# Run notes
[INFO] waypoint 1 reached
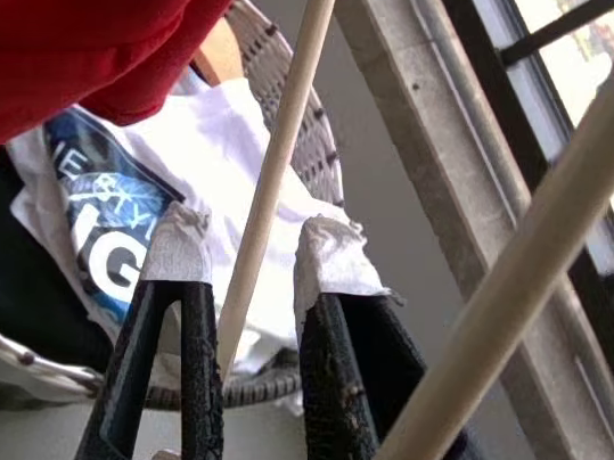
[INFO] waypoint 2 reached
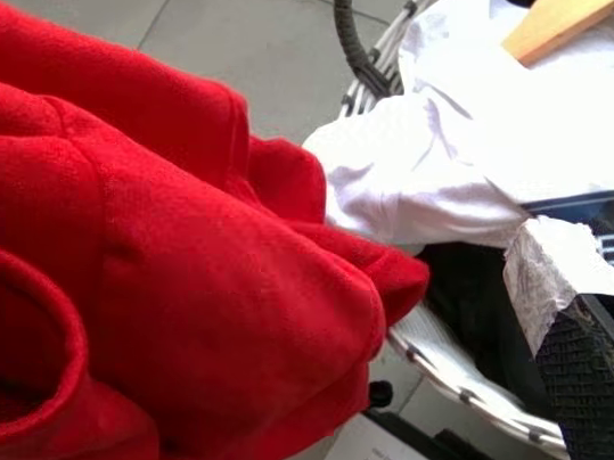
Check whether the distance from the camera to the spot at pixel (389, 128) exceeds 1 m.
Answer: No
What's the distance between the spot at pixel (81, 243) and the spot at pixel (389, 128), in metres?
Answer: About 0.387 m
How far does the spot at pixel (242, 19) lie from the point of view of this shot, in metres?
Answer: About 1.023 m
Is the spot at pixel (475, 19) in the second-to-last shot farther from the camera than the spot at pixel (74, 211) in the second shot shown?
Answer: Yes
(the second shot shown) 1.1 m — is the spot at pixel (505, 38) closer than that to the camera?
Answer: Yes
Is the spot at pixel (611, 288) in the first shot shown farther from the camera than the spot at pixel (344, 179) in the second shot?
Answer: Yes
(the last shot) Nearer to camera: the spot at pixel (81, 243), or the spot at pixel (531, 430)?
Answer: The spot at pixel (81, 243)
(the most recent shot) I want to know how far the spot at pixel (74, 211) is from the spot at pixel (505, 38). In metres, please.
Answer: About 0.431 m
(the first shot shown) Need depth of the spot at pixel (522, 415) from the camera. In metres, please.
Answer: About 0.818 m
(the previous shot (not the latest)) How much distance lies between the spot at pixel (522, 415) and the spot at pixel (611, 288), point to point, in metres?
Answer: About 0.161 m
